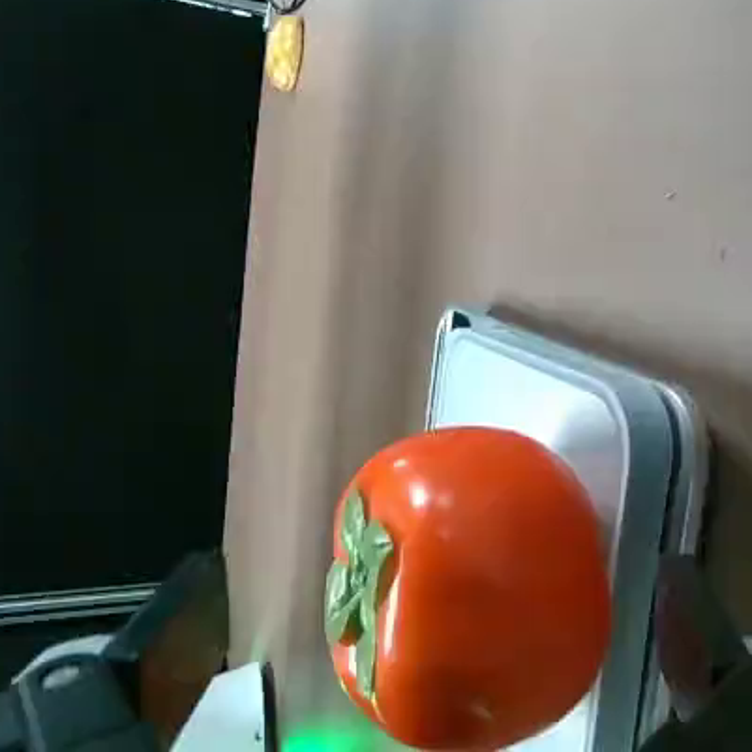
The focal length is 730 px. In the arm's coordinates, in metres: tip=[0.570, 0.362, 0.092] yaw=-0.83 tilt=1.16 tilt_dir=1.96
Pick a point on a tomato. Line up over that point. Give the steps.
Tomato: pixel (471, 589)
Going straight down, the gripper lands at: (499, 555)
Error right in the picture ~ -0.003 m
Error up in the picture ~ -0.008 m
Picture right, in the arm's axes = (cos(yaw), sin(yaw)) = (cos(-0.83), sin(-0.83)) = (0.675, -0.738)
Picture up, in the arm's axes = (-sin(yaw), cos(yaw)) = (0.738, 0.675)
Move = error right * picture right + error up * picture up = -0.003 * (0.675, -0.738) + (-0.008) * (0.738, 0.675) = (-0.008, -0.003) m
New position = tip + move = (0.570, 0.362) + (-0.008, -0.003) = (0.562, 0.359) m
Length of the move = sqrt((-0.008)**2 + (-0.003)**2) = 0.009 m
Lined up already (within 0.02 m)? 0.009 < 0.02, so yes
